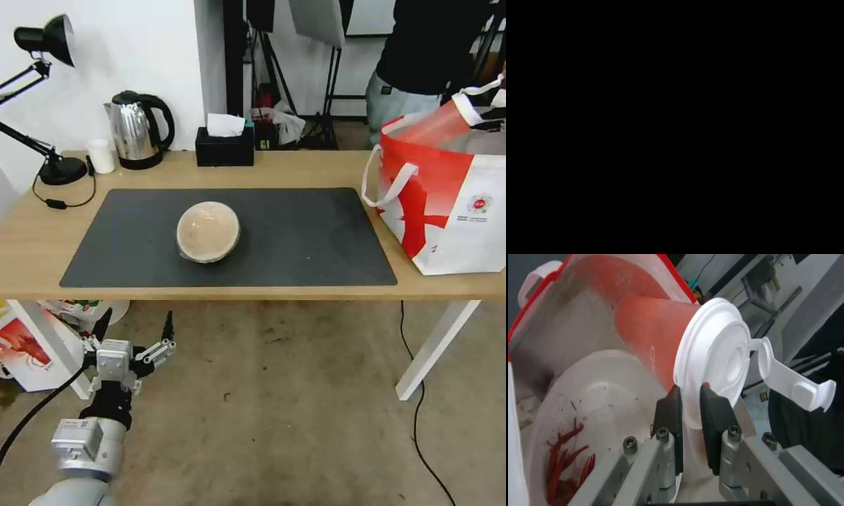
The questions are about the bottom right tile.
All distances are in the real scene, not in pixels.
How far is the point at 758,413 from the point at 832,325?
0.794m

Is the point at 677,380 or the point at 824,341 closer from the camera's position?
the point at 677,380

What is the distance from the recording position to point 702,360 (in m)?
0.126

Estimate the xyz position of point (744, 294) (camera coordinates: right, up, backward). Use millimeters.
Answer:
(645, 614, -1605)

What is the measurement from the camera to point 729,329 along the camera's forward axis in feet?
0.441

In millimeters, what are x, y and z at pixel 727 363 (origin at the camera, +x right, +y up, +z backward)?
(46, 12, -154)

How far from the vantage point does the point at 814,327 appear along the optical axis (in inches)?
45.75

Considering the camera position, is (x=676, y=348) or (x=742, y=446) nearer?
(x=742, y=446)

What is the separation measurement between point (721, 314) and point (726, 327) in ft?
0.034

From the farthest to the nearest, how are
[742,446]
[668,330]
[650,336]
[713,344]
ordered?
[650,336]
[668,330]
[713,344]
[742,446]

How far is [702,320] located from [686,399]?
4.9cm

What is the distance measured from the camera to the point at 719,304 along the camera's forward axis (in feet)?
0.444

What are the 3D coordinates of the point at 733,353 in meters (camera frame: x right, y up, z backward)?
(0.052, 0.018, -0.154)

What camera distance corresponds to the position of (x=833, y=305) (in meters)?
1.058

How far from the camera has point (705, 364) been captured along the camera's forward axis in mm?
126

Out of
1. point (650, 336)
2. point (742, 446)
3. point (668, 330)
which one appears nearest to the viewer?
point (742, 446)

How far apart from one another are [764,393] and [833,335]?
748mm

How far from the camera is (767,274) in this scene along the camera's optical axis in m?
1.472

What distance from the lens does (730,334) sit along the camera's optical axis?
0.454ft

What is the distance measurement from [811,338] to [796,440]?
2.511 feet

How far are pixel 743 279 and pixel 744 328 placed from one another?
160.5cm

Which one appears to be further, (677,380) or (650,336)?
(650,336)

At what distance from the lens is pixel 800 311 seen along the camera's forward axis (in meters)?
1.302
